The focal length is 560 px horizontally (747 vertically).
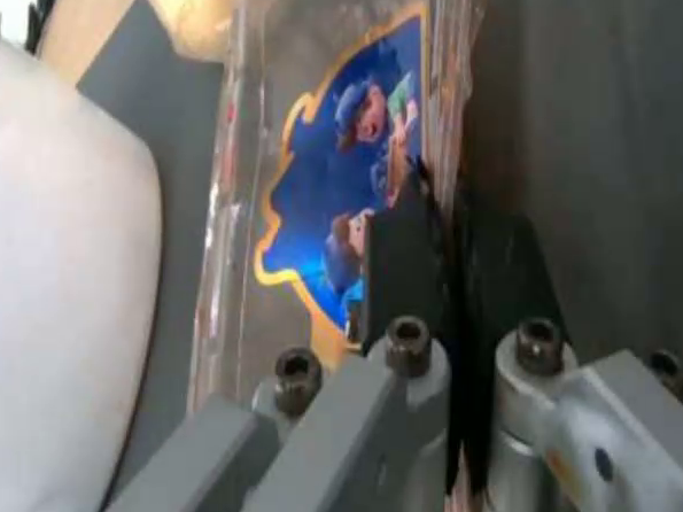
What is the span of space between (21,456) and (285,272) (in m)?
0.124

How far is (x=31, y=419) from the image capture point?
0.735 feet

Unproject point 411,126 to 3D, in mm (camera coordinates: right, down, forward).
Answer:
(18, -26, 145)

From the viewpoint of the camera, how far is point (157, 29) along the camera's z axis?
36.1 cm

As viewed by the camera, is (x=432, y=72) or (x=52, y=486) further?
(x=52, y=486)

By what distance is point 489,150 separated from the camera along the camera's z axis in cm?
13.9

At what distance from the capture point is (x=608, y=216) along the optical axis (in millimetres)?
113

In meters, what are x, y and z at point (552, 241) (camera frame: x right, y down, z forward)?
(0.047, -0.002, 0.122)

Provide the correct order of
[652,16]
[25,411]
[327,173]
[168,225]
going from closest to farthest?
[652,16] < [327,173] < [25,411] < [168,225]

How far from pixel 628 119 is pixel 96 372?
21.6 cm

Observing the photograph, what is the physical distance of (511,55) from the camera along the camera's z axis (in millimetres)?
139

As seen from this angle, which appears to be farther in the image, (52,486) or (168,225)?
(168,225)

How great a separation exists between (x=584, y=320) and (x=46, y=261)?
20.7cm

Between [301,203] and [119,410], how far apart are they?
0.127 m

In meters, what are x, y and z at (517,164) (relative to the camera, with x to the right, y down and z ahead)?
(0.043, -0.017, 0.132)

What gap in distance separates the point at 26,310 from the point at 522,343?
0.656 feet

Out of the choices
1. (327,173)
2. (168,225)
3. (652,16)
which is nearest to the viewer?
(652,16)

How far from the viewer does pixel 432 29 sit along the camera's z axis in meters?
0.144

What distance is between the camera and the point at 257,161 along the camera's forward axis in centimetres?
19.9

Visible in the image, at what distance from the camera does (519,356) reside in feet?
0.297

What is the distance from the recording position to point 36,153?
0.245 meters

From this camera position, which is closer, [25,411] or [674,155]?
[674,155]

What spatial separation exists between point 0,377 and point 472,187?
0.588 ft
